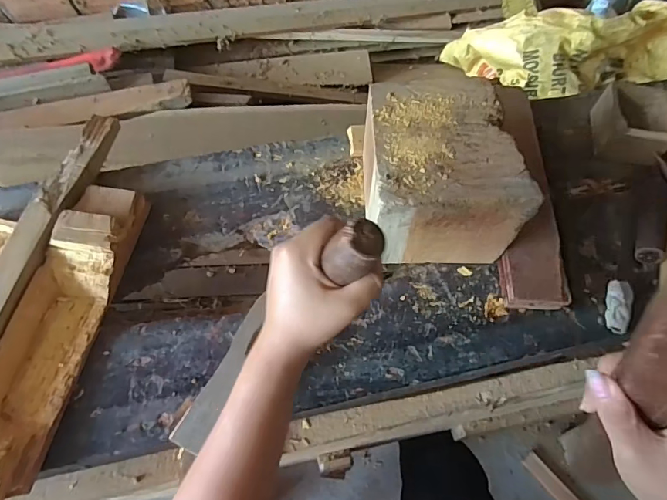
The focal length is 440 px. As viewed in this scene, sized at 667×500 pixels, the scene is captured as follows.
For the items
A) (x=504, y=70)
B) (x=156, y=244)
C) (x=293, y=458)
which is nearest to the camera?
(x=156, y=244)

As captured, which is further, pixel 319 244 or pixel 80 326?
pixel 80 326

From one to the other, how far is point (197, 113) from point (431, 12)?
86.2 centimetres

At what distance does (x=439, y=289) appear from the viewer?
558mm

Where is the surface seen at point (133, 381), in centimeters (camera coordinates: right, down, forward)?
(-22.9, 15.1, 50.0)

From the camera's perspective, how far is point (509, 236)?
513mm

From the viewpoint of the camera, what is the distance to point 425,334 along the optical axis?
530 millimetres

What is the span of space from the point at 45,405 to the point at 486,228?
522mm

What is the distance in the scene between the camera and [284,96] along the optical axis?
49.10 inches

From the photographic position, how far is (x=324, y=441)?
0.532 m

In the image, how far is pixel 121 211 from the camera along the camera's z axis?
0.566 metres

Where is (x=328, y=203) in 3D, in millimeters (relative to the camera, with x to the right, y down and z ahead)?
(-7, -67, 621)

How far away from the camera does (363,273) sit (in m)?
0.297

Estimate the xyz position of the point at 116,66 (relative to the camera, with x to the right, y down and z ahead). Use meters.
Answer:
(-0.590, -0.500, 1.189)

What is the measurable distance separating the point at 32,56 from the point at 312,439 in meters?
1.217

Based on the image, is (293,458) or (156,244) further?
(293,458)

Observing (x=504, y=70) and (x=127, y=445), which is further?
(x=504, y=70)

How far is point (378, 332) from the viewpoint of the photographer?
53.1 cm

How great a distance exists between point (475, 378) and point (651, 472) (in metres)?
0.275

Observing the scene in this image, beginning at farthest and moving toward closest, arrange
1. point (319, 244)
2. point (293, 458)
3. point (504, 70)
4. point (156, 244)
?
point (504, 70)
point (293, 458)
point (156, 244)
point (319, 244)

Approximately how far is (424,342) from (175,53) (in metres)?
1.136

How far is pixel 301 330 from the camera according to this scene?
1.003 feet

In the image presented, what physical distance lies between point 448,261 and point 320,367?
0.695 ft
